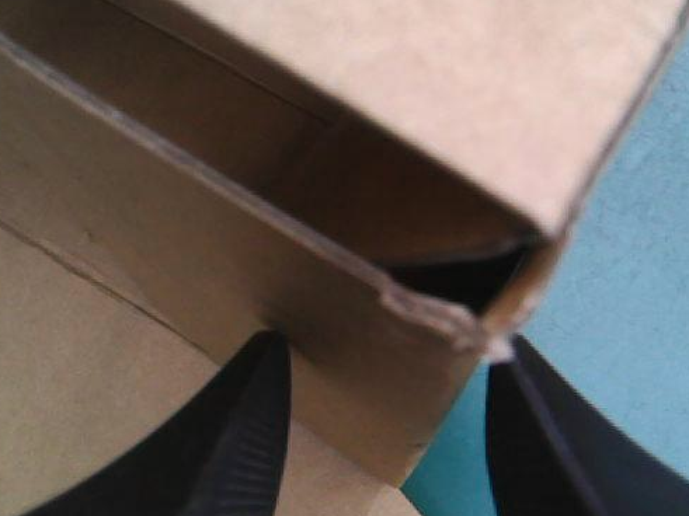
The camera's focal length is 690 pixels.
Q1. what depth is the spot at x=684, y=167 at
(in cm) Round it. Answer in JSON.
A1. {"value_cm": 25}

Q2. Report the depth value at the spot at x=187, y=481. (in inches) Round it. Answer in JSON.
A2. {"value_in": 3}

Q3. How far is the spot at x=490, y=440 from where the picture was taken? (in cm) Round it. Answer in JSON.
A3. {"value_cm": 12}

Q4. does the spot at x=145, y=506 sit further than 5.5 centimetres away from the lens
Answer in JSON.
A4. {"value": true}

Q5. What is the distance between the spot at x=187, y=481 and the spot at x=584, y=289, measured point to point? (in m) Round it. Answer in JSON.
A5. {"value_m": 0.20}

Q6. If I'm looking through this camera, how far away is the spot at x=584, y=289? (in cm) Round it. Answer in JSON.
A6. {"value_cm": 25}

